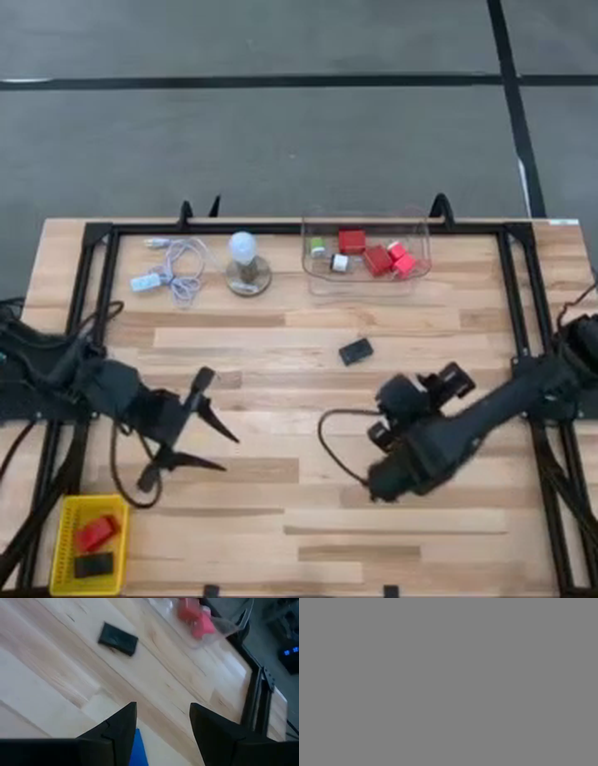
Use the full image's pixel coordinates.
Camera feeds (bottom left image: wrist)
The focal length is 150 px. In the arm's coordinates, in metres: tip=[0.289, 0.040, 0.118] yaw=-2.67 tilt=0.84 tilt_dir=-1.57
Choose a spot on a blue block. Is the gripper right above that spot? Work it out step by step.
Blue block: at (138, 749)
Going straight down, the gripper lands at: (116, 724)
Offset right in the image ≈ 0.032 m
Offset up in the image ≈ -0.034 m
Image right, in the arm's axes = (cos(yaw), sin(yaw)) = (cos(-2.67), sin(-2.67)) = (-0.891, -0.454)
Image up, in the arm's axes = (-sin(yaw), cos(yaw)) = (0.454, -0.891)
Move = offset right × image right + offset up × image up = 0.032 × (-0.891, -0.454) + (-0.034) × (0.454, -0.891) = (-0.044, 0.016) m
Goal = tip + move = (0.289, 0.040) + (-0.044, 0.016) = (0.245, 0.056) m
Distance to move = √((-0.044)² + 0.016²) = 0.047 m
Lined up (within 0.02 m)? 0.047 ≥ 0.02, so no
